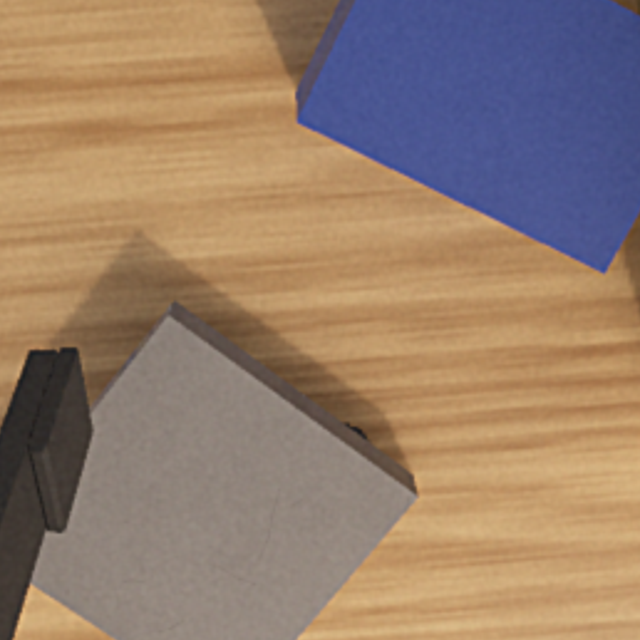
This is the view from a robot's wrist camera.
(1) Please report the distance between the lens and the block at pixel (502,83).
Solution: 13.6 cm
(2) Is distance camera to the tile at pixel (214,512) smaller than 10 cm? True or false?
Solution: false
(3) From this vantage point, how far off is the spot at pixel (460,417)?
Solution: 18.8 cm
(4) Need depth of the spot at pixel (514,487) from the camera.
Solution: 19.1 cm
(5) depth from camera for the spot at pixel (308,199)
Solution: 17.8 cm
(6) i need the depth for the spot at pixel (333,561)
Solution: 18.5 cm
